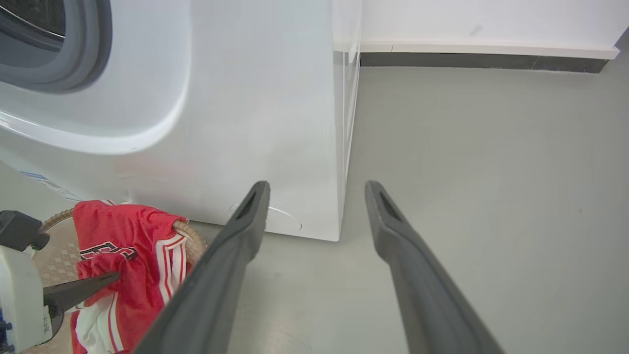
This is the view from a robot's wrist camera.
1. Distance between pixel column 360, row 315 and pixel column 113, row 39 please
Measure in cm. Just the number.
43.9
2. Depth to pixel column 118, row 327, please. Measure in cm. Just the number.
30.7
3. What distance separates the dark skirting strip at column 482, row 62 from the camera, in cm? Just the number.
67.0
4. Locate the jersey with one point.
column 133, row 255
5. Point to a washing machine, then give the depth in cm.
column 255, row 113, 19.7 cm
